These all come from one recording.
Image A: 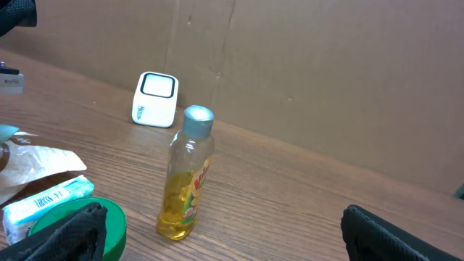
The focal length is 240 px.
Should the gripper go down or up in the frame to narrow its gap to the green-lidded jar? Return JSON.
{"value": "down"}
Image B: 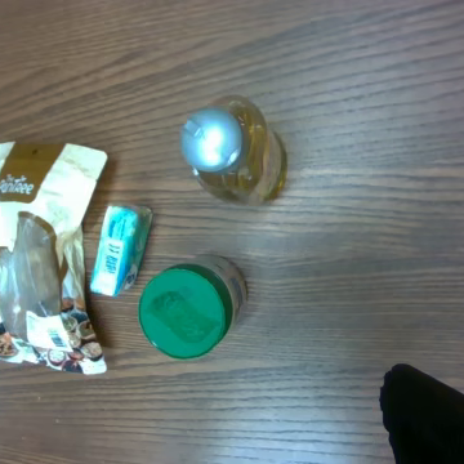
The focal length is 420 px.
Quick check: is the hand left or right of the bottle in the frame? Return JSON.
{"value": "left"}
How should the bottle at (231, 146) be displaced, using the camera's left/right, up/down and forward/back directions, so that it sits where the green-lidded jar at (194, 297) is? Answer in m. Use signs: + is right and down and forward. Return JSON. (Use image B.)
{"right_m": -0.015, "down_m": 0.087, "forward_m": 0.093}
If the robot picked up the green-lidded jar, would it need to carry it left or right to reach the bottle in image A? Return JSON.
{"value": "right"}
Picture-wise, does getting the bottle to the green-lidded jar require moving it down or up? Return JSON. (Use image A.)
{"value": "down"}
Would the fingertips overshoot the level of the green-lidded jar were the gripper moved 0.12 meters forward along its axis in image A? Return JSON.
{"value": true}
